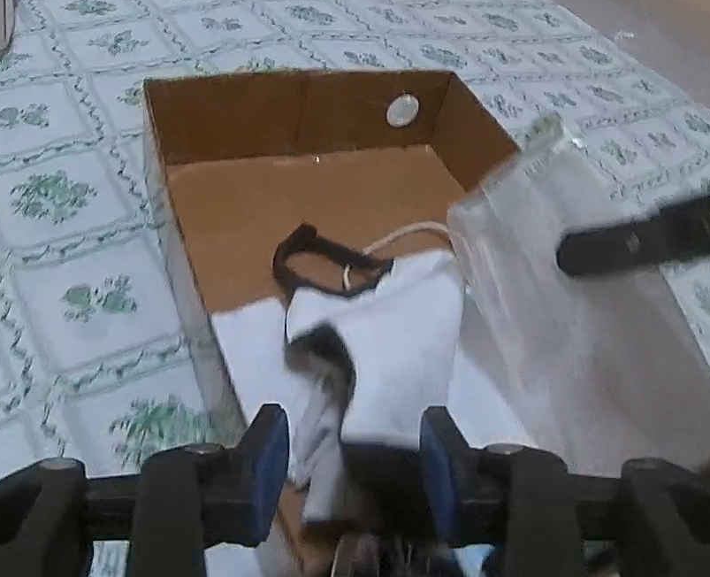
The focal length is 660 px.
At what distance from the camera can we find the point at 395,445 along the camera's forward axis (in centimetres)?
23.0

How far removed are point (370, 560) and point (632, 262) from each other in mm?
133

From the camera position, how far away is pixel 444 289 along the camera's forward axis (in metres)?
0.28

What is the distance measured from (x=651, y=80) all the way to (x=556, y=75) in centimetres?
18.5

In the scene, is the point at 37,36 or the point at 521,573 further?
the point at 37,36

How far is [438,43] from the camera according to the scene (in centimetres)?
63.0

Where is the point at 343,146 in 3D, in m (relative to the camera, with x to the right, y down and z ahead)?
(-0.008, -0.096, 0.439)

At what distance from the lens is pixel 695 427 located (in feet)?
0.70

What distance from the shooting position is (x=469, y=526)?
9.6 centimetres

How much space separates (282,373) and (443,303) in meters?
0.08

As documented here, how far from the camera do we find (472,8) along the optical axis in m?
0.77

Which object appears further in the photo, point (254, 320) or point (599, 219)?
point (254, 320)

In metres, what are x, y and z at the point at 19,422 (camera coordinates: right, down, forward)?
(-0.146, 0.060, 0.258)

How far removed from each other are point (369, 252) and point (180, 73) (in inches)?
8.78

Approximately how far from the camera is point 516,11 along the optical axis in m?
0.80

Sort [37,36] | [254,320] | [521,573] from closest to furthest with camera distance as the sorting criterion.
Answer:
[521,573]
[254,320]
[37,36]

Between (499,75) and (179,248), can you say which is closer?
(179,248)

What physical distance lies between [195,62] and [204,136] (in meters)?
0.13

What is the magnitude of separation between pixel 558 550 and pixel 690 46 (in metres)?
1.09

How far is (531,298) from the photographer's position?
0.26 m

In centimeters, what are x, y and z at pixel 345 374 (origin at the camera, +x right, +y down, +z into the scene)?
(-0.4, 3.6, 27.5)

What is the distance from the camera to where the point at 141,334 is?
0.31 metres

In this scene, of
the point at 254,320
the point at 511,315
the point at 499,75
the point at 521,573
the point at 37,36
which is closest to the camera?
the point at 521,573
